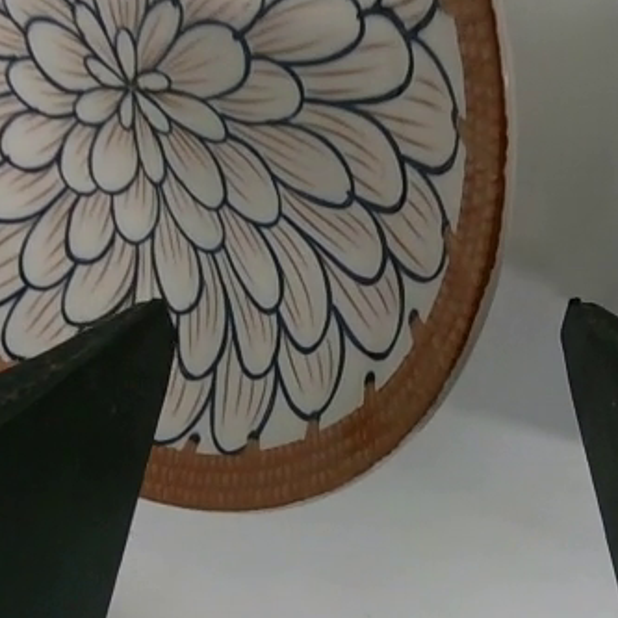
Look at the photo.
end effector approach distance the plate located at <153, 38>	2 inches
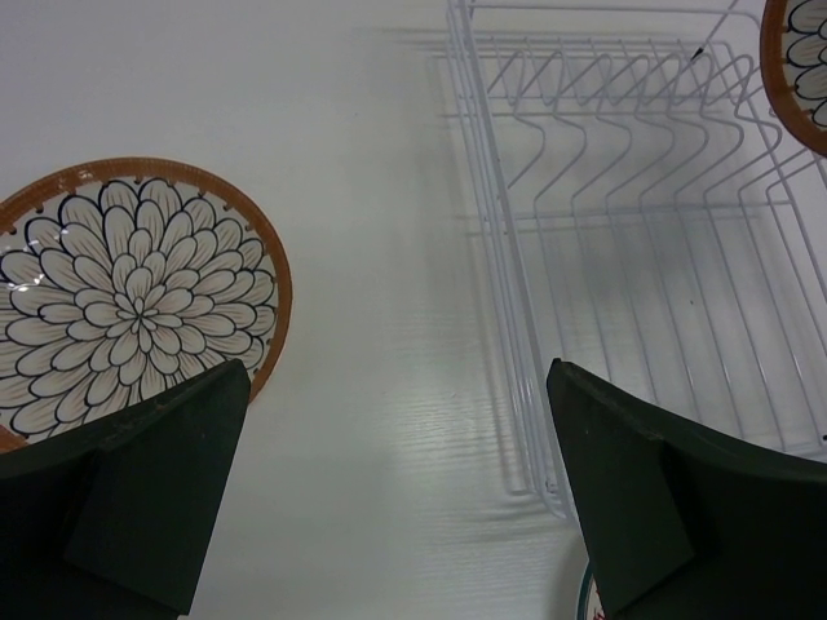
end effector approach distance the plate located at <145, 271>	6 inches
